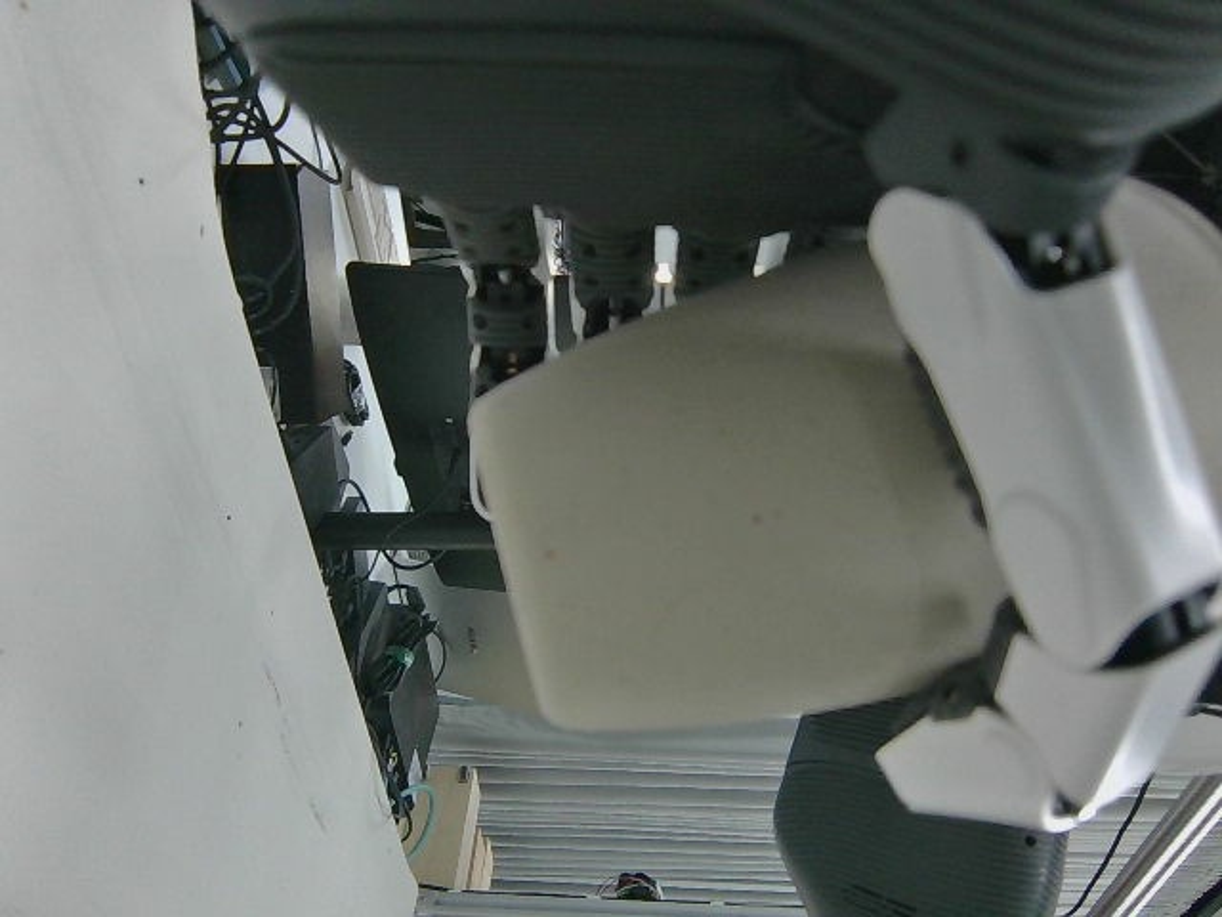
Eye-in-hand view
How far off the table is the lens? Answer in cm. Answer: The camera is 29.4 cm above the table.
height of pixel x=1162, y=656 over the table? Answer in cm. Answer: Relative to the table, the height of pixel x=1162, y=656 is 34.2 cm.
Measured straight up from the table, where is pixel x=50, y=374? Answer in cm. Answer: Pixel x=50, y=374 is 0.0 cm above the table.
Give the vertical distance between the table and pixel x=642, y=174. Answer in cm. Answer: Measured up from the table, pixel x=642, y=174 is at 29.2 cm.
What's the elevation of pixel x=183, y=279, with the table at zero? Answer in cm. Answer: Measured up from the table, pixel x=183, y=279 is at 0.0 cm.
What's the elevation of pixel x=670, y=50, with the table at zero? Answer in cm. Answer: Pixel x=670, y=50 is 29.5 cm above the table.
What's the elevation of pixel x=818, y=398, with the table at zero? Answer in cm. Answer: Relative to the table, the height of pixel x=818, y=398 is 31.5 cm.
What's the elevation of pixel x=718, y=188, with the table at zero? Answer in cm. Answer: Pixel x=718, y=188 is 30.0 cm above the table.
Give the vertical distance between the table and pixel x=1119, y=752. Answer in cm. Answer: Pixel x=1119, y=752 is 34.3 cm above the table.
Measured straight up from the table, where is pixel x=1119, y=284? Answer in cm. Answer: Measured up from the table, pixel x=1119, y=284 is at 33.2 cm.
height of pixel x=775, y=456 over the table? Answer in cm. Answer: Measured up from the table, pixel x=775, y=456 is at 31.0 cm.
